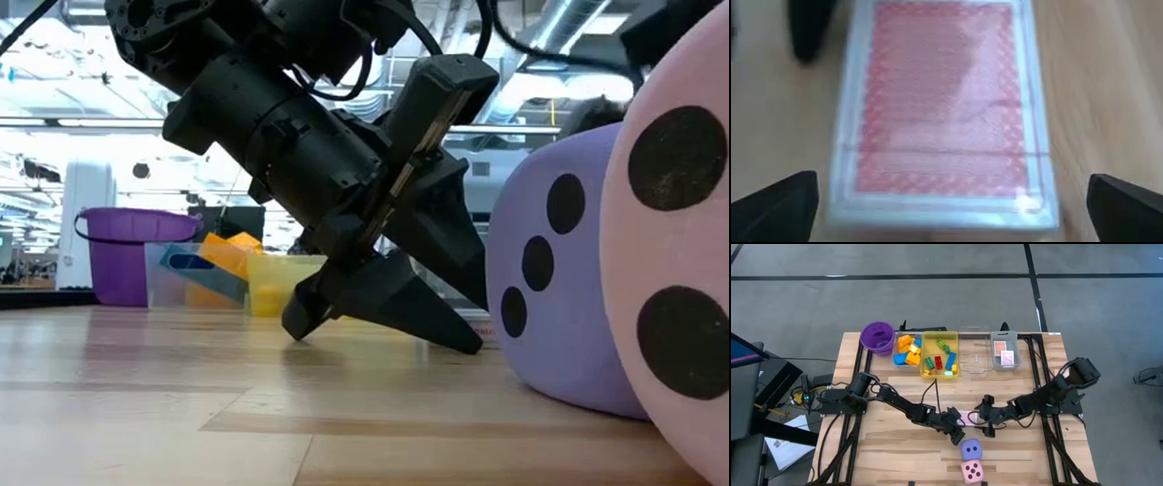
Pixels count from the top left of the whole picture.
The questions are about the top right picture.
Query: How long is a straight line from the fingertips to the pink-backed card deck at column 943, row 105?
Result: About 28 mm.
